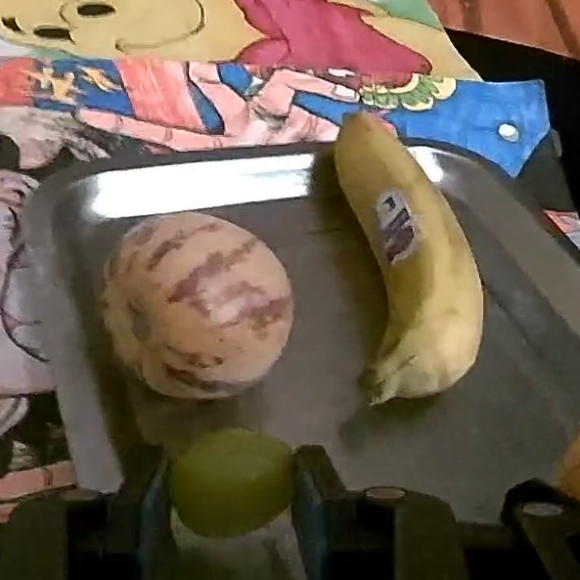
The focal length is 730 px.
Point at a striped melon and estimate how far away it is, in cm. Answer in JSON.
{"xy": [197, 306], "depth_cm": 18.1}
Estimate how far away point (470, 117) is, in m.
0.341
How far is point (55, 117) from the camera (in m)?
0.311
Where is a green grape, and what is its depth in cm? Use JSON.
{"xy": [231, 481], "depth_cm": 14.0}
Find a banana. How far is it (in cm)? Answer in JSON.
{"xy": [418, 266], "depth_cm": 22.5}
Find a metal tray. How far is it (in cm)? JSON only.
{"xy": [535, 275], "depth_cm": 27.2}
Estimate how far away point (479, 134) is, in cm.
33.7
